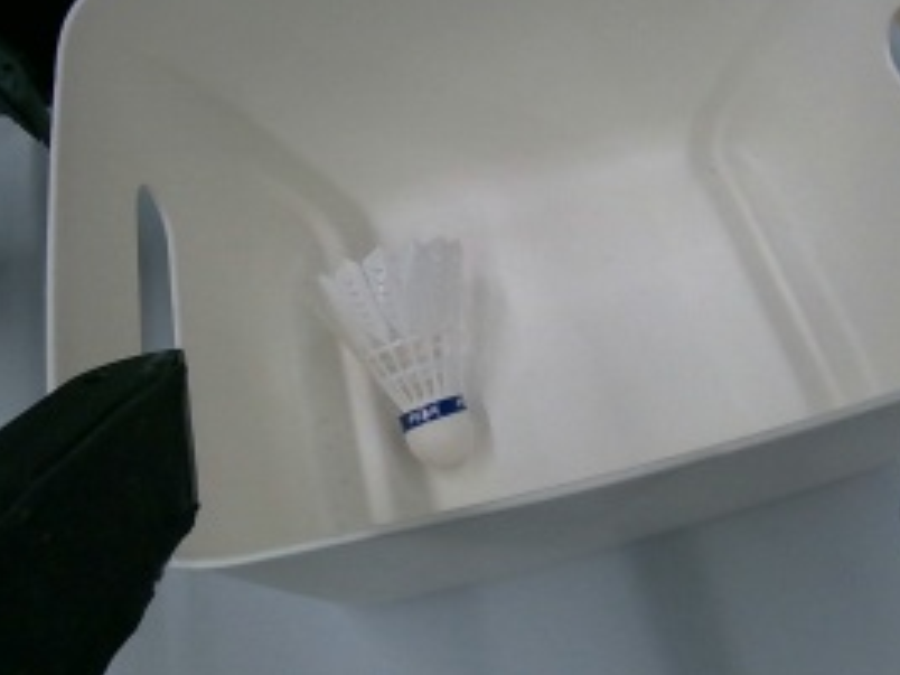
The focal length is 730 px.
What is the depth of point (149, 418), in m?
0.069
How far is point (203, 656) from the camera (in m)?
0.263
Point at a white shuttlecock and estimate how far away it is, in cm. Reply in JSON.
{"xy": [414, 347], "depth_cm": 26.5}
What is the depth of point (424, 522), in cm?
13.3
